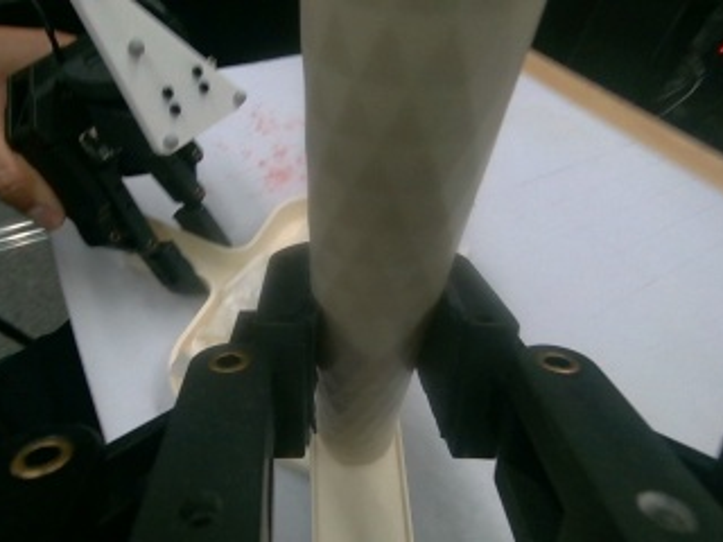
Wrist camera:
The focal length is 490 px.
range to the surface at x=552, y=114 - 50.1 cm.
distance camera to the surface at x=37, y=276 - 112.4 cm.
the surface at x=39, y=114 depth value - 19.5 cm.
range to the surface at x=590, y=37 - 139.3 cm.
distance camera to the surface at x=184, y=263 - 26.8 cm.
